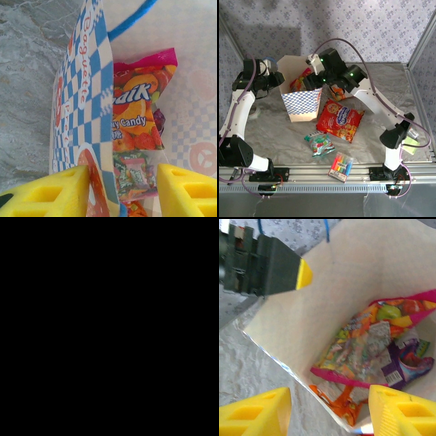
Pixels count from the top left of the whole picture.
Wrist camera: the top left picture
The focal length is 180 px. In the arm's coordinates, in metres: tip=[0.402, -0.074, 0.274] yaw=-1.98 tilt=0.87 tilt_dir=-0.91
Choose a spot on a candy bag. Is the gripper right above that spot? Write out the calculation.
Candy bag: at (138, 109)
Going straight down, the gripper lands at: (46, 163)
Offset right in the image ≈ 0.067 m
Offset up in the image ≈ 0.062 m
Image right, in the arm's axes = (cos(yaw), sin(yaw)) = (cos(-1.98), sin(-1.98)) = (-0.398, -0.917)
Image up, in the arm's axes = (-sin(yaw), cos(yaw)) = (0.917, -0.398)
Move = offset right · image right + offset up · image up = 0.067 · (-0.398, -0.917) + 0.062 · (0.917, -0.398) = (0.030, -0.086) m
Target = tip + move = (0.402, -0.074) + (0.030, -0.086) = (0.432, -0.160) m
Distance to move = √(0.030² + (-0.086)²) = 0.091 m
Lined up (within 0.02 m)? 0.091 ≥ 0.02, so no
